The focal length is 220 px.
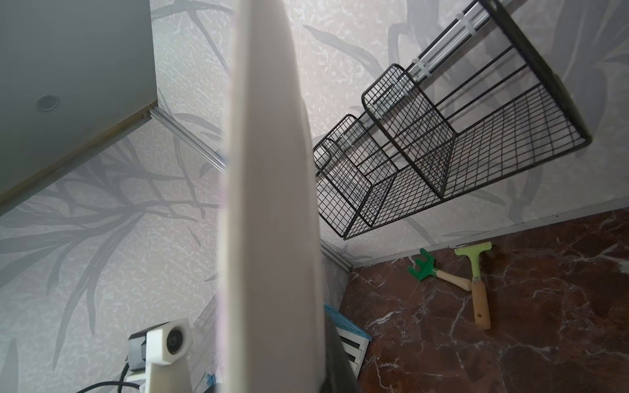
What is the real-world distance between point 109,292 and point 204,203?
1.104 feet

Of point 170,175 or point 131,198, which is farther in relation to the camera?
point 170,175

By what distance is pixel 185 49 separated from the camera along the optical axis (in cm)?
57.1

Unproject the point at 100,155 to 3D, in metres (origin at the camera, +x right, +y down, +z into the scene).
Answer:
(-0.645, -0.124, 0.688)

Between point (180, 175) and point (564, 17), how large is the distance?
93.7cm

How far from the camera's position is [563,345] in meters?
0.321

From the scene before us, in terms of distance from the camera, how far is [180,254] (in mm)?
702

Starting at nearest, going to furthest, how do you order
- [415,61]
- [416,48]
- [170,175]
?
1. [415,61]
2. [416,48]
3. [170,175]

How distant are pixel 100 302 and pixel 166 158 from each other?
438 mm

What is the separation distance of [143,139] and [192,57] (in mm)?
357

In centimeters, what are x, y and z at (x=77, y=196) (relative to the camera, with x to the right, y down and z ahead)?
(-65.7, -0.4, 63.1)

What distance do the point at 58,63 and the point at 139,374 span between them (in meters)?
2.179

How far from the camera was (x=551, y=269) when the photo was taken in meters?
0.384

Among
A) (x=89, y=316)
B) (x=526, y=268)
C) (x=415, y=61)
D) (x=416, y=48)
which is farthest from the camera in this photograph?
(x=89, y=316)

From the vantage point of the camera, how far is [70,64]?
1513 millimetres

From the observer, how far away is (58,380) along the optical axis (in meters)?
0.508

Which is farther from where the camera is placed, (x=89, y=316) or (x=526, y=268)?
(x=89, y=316)

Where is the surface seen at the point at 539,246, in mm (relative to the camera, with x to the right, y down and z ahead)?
(441, 85, 418)

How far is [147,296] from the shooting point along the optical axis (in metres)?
0.631

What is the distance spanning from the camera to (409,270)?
596 millimetres

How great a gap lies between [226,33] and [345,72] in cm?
28.4

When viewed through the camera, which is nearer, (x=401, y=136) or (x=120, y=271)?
(x=401, y=136)

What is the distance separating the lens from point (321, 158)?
0.579m
